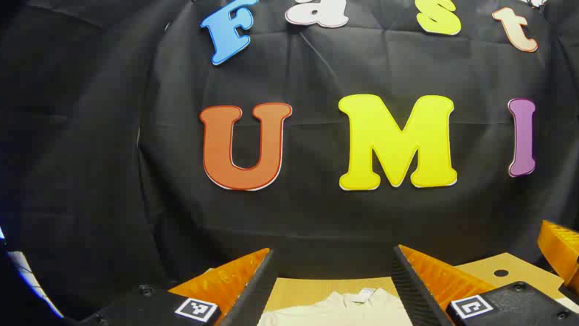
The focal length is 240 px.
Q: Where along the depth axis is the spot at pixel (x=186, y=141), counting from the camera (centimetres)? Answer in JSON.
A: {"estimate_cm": 74.8}
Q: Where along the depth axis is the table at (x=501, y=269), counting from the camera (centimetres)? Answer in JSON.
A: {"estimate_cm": 46.2}
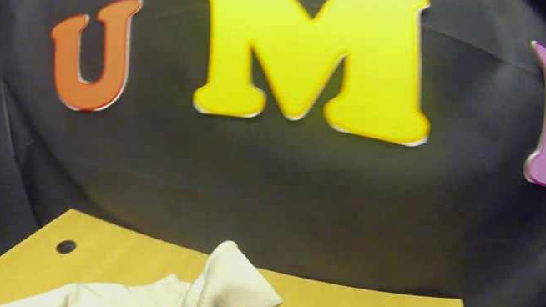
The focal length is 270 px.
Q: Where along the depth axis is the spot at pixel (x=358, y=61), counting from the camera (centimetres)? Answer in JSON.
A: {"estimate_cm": 37.0}
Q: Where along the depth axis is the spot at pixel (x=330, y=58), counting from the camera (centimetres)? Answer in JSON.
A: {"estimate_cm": 37.9}
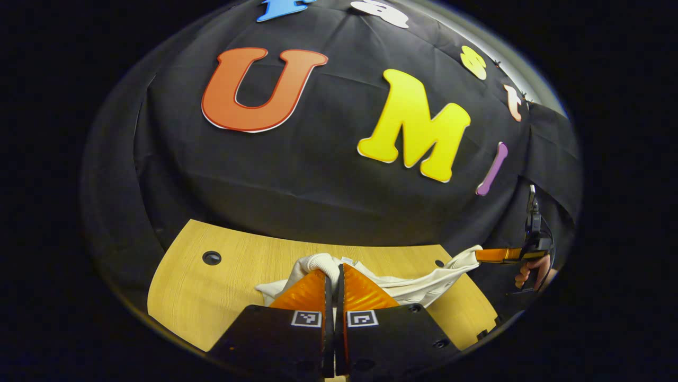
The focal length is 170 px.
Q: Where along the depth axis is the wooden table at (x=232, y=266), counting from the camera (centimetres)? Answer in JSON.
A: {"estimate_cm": 33.3}
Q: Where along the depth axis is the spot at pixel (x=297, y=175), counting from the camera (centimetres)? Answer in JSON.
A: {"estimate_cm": 42.2}
